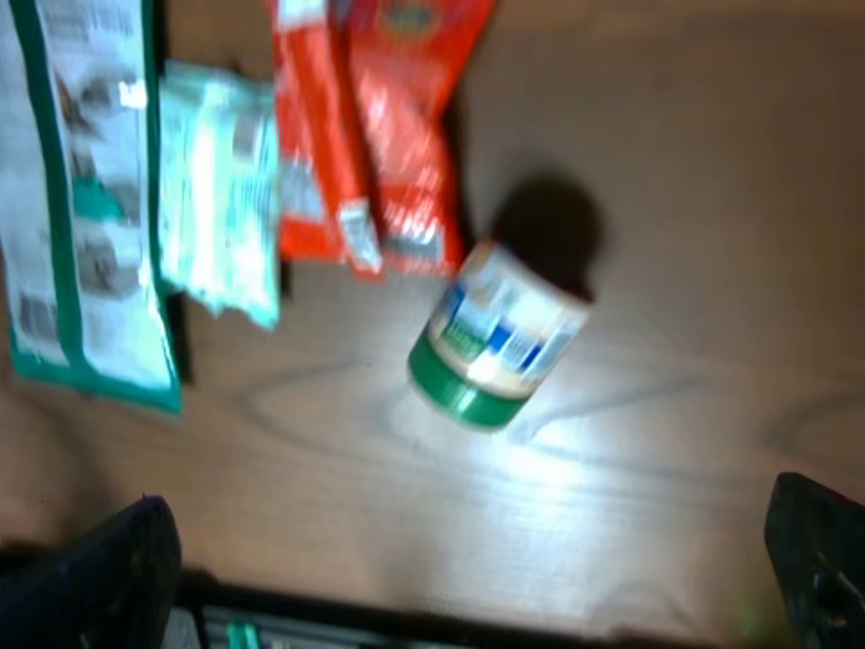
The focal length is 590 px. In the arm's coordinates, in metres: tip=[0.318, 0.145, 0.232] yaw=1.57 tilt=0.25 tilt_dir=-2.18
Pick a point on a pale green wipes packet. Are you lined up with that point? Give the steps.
Pale green wipes packet: at (220, 136)
Spot straight below the gripper: (542, 291)
Error right in the picture ≈ -0.176 m
Error up in the picture ≈ 0.067 m
Picture right, in the arm's axes = (cos(yaw), sin(yaw)) = (cos(1.57), sin(1.57)) = (0.001, 1.000)
Picture up, in the arm's axes = (-sin(yaw), cos(yaw)) = (-1.000, 0.001)
Move = error right * picture right + error up * picture up = -0.176 * (0.001, 1.000) + 0.067 * (-1.000, 0.001) = (-0.067, -0.176) m
Target = tip + move = (0.318, 0.145) + (-0.067, -0.176) = (0.251, -0.031) m
Distance to move = sqrt((-0.067)^2 + (-0.176)^2) = 0.188 m
Lined up (within 0.02 m)? 0.188 >= 0.02, so no
